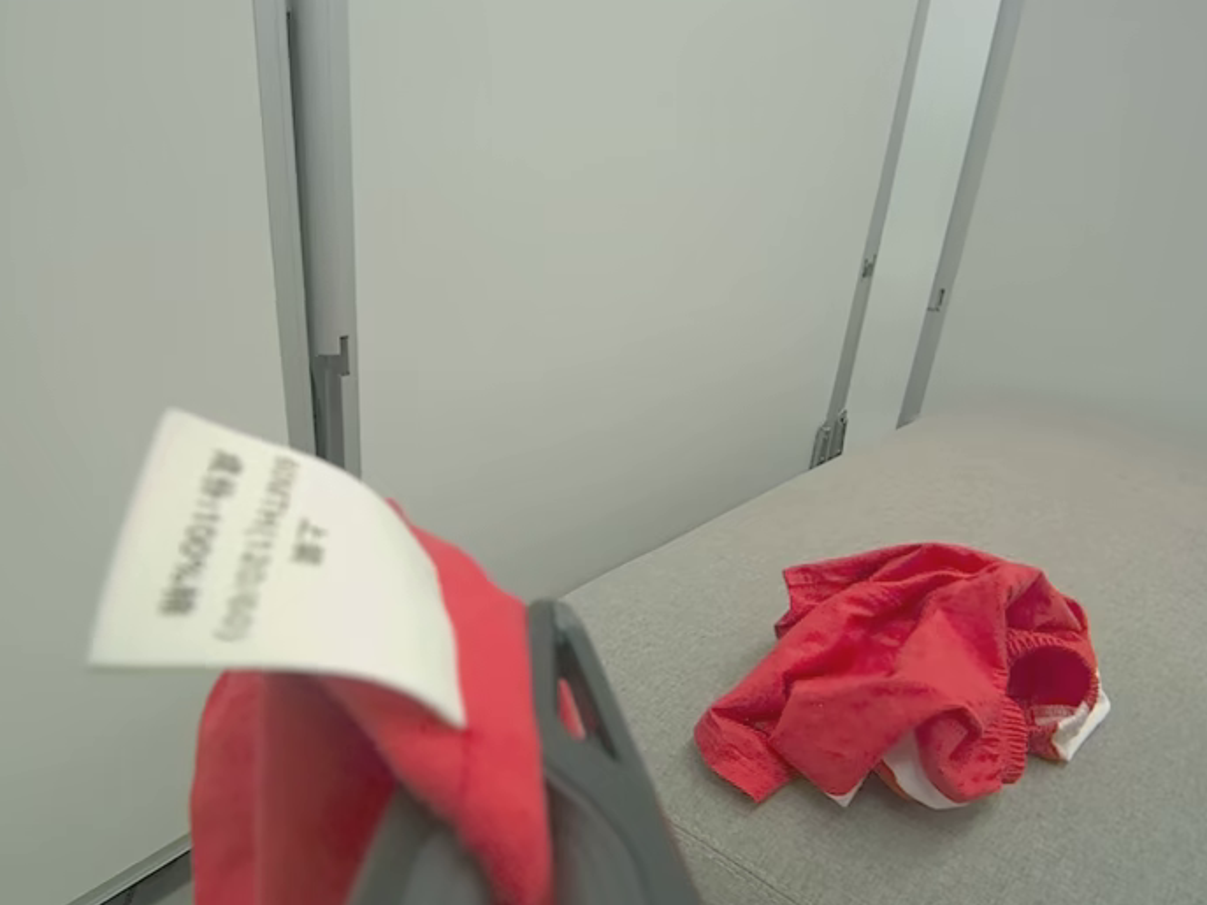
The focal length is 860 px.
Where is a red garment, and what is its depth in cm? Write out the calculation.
Pixel: (930, 633)
Edge pixels: (751, 671), (1095, 674)
Apparent size = √((1095 - 751)² + (674 - 671)²) = 344 px
True size ≈ 19.2 cm
Distance from the camera = focal length · true size / apparent size = 860 · 19.2 / 344 = 48.0 cm
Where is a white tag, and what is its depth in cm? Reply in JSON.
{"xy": [273, 566], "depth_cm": 6.6}
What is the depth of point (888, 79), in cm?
125.4
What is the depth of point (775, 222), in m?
1.163
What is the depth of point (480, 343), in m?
0.837
